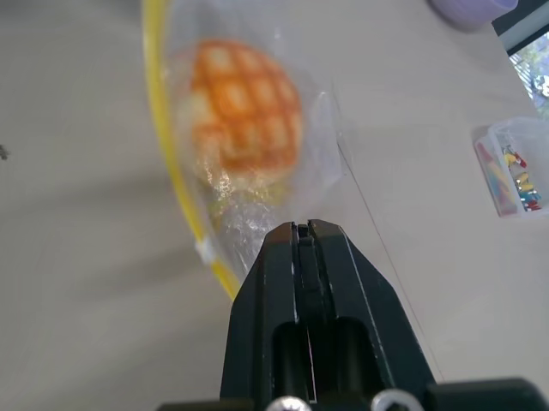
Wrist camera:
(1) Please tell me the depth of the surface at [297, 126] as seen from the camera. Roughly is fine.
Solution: The camera is 20 cm from the surface at [297, 126].
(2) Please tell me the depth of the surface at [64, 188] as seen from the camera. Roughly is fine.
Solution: The camera is 15 cm from the surface at [64, 188].
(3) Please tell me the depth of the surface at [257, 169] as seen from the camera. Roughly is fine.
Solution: The camera is 17 cm from the surface at [257, 169].
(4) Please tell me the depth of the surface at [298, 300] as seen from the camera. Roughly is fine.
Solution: The camera is 6 cm from the surface at [298, 300].
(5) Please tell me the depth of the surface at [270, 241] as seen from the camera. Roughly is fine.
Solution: The camera is 8 cm from the surface at [270, 241].
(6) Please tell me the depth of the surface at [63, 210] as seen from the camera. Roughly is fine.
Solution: The camera is 15 cm from the surface at [63, 210].
